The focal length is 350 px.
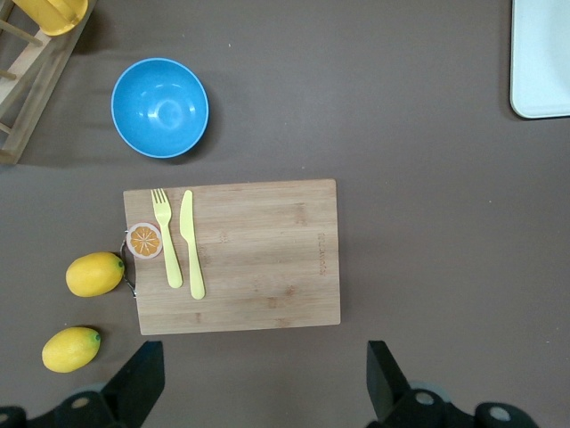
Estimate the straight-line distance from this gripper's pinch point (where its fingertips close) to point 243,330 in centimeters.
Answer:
43.6

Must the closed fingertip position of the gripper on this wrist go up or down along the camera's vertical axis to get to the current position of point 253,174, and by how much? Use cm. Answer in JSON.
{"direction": "up", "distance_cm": 13.1}

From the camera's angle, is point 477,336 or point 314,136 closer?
point 314,136

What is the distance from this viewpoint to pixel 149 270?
0.551 metres

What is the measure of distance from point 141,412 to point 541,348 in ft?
2.283

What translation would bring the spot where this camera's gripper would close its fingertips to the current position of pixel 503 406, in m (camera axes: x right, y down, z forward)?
(0.071, -0.009, -0.067)

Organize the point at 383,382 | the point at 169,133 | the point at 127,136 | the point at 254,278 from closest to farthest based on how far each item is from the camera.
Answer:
the point at 383,382 < the point at 127,136 < the point at 169,133 < the point at 254,278

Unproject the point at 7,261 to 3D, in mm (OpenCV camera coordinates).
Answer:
(-456, 71, 556)

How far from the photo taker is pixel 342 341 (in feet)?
1.918

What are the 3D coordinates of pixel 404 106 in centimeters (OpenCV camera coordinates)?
(18.2, -17.3, 53.4)

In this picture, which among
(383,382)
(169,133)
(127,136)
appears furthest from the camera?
(169,133)

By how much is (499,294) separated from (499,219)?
12.8cm

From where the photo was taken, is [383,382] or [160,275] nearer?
[383,382]

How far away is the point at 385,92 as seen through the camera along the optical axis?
53.1 centimetres

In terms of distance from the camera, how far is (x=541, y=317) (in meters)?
0.585

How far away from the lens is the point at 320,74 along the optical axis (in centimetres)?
52.5

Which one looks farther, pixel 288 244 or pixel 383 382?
pixel 288 244

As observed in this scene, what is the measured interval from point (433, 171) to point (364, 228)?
14.1cm

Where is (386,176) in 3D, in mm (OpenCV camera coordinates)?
(157, -66, 548)

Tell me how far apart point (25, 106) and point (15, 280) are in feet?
0.915

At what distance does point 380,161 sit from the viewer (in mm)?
545

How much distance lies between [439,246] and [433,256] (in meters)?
0.019

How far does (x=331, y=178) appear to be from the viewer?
0.535m

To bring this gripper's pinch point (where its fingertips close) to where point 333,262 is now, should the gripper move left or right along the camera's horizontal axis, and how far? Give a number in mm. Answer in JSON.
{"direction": "right", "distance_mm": 83}

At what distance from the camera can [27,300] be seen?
22.28 inches

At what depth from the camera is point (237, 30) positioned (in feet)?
1.687

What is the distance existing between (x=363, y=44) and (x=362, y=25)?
0.027 metres
